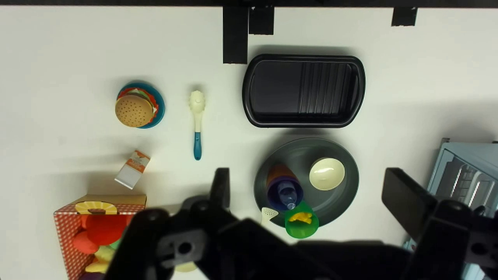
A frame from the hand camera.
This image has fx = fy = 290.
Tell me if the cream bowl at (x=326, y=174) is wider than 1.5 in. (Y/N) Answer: Y
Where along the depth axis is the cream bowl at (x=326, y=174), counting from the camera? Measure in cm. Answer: 65.7 cm
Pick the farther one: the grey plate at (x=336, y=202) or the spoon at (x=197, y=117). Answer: The grey plate
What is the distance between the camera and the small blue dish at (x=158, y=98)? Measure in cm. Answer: 59.4 cm
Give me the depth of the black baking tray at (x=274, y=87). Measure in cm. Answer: 60.7 cm
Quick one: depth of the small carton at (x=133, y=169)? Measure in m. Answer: 0.580 m
